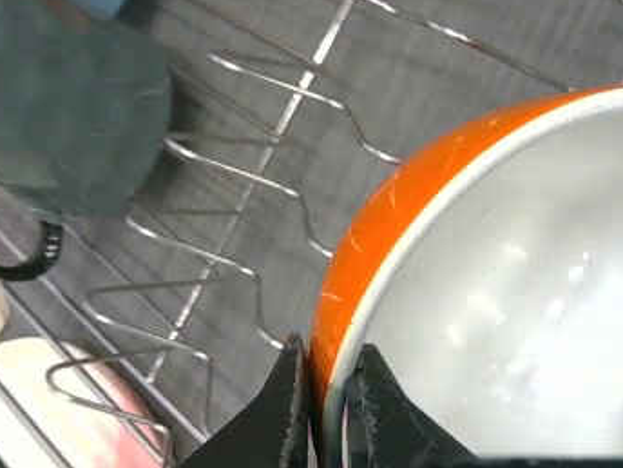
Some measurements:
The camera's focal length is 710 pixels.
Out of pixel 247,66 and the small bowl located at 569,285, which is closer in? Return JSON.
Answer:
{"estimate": "small bowl located at 569,285"}
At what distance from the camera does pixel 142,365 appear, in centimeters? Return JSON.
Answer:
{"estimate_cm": 33.7}
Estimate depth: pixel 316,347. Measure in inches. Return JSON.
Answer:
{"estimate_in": 5.2}
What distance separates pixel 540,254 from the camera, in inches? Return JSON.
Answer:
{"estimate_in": 7.3}
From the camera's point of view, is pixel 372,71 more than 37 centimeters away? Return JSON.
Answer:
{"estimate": false}
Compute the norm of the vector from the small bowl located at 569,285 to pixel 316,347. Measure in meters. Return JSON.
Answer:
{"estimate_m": 0.088}
